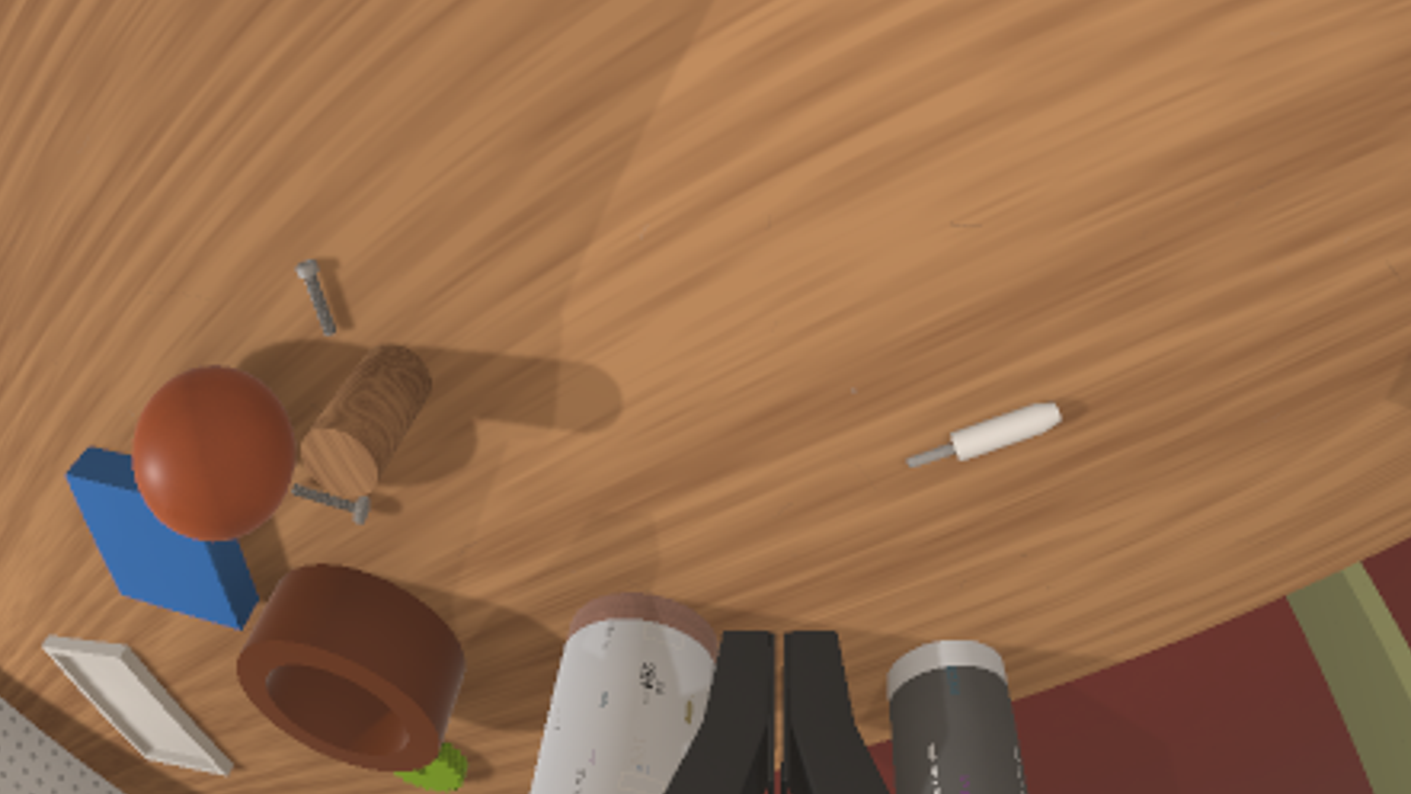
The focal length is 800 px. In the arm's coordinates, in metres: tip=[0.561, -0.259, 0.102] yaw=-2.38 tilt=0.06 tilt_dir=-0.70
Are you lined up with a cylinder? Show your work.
Cylinder: pixel (366, 421)
Spot straight below the gripper: (785, 270)
Gap right in the image ~ -0.131 m
Gap up in the image ~ -0.027 m
Image right, in the arm's axes = (cos(yaw), sin(yaw)) = (cos(-2.38), sin(-2.38)) = (-0.724, -0.690)
Image up, in the arm's axes = (-sin(yaw), cos(yaw)) = (0.690, -0.724)
Move = gap right * image right + gap up * image up = -0.131 * (-0.724, -0.690) + (-0.027) * (0.690, -0.724) = (0.076, 0.110) m
New position = tip + move = (0.561, -0.259) + (0.076, 0.110) = (0.637, -0.149) m
Distance to move = sqrt(0.076**2 + 0.110**2) = 0.134 m
Lined up (within 0.02 m)? 0.134 >= 0.02, so no
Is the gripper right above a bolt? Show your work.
Bolt: pixel (315, 289)
Spot straight below the gripper: (785, 270)
Gap right in the image ~ -0.161 m
Gap up in the image ~ 0.003 m
Image right, in the arm's axes = (cos(yaw), sin(yaw)) = (cos(-2.38), sin(-2.38)) = (-0.724, -0.690)
Image up, in the arm's axes = (-sin(yaw), cos(yaw)) = (0.690, -0.724)
Move = gap right * image right + gap up * image up = -0.161 * (-0.724, -0.690) + 0.003 * (0.690, -0.724) = (0.119, 0.109) m
New position = tip + move = (0.561, -0.259) + (0.119, 0.109) = (0.680, -0.150) m
Distance to move = sqrt(0.119**2 + 0.109**2) = 0.161 m
Lined up (within 0.02 m)? 0.161 >= 0.02, so no
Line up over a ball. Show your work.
Ball: pixel (212, 453)
Spot straight below the gripper: (785, 270)
Gap right in the image ~ -0.192 m
Gap up in the image ~ -0.031 m
Image right, in the arm's axes = (cos(yaw), sin(yaw)) = (cos(-2.38), sin(-2.38)) = (-0.724, -0.690)
Image up, in the arm's axes = (-sin(yaw), cos(yaw)) = (0.690, -0.724)
Move = gap right * image right + gap up * image up = -0.192 * (-0.724, -0.690) + (-0.031) * (0.690, -0.724) = (0.118, 0.155) m
New position = tip + move = (0.561, -0.259) + (0.118, 0.155) = (0.679, -0.104) m
Distance to move = sqrt(0.118**2 + 0.155**2) = 0.195 m
Lined up before moving (within 0.02 m)? 0.195 >= 0.02, so no
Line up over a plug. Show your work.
Plug: pixel (993, 433)
Spot straight below the gripper: (785, 270)
Gap right in the image ~ 0.073 m
Gap up in the image ~ -0.054 m
Image right, in the arm's axes = (cos(yaw), sin(yaw)) = (cos(-2.38), sin(-2.38)) = (-0.724, -0.690)
Image up, in the arm's axes = (-sin(yaw), cos(yaw)) = (0.690, -0.724)
Move = gap right * image right + gap up * image up = 0.073 * (-0.724, -0.690) + (-0.054) * (0.690, -0.724) = (-0.090, -0.011) m
New position = tip + move = (0.561, -0.259) + (-0.090, -0.011) = (0.471, -0.270) m
Distance to move = sqrt((-0.090)**2 + (-0.011)**2) = 0.091 m
Lined up before moving (within 0.02 m)? 0.091 >= 0.02, so no
